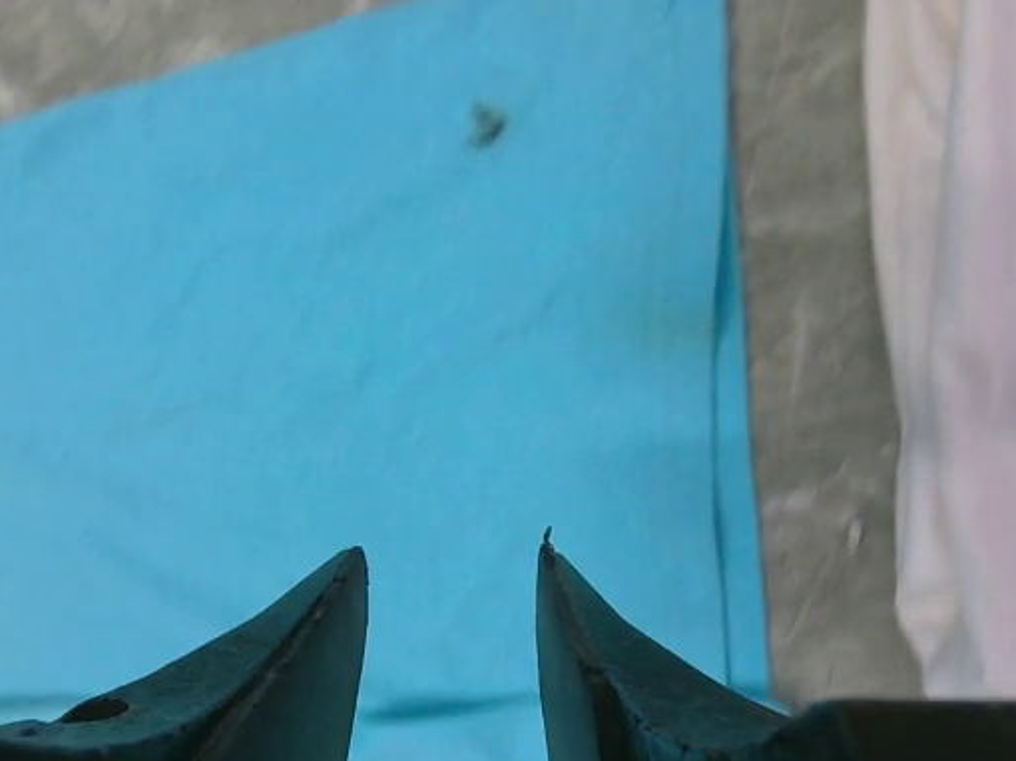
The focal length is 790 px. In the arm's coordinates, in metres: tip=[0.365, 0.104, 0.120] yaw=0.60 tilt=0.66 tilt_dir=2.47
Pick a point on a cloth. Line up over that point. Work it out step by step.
Cloth: at (377, 279)
Going straight down, the gripper lands at: (538, 452)
Gap right in the picture ≈ -0.052 m
Gap up in the picture ≈ 0.054 m
Picture right, in the arm's axes = (cos(yaw), sin(yaw)) = (cos(0.60), sin(0.60)) = (0.825, 0.565)
Picture up, in the arm's axes = (-sin(yaw), cos(yaw)) = (-0.565, 0.825)
Move = gap right × picture right + gap up × picture up = -0.052 × (0.825, 0.565) + 0.054 × (-0.565, 0.825) = (-0.073, 0.015) m
Target = tip + move = (0.365, 0.104) + (-0.073, 0.015) = (0.292, 0.119) m
Length of the move = √((-0.073)² + 0.015²) = 0.075 m
Lined up to begin with (within 0.02 m)? 0.075 ≥ 0.02, so no
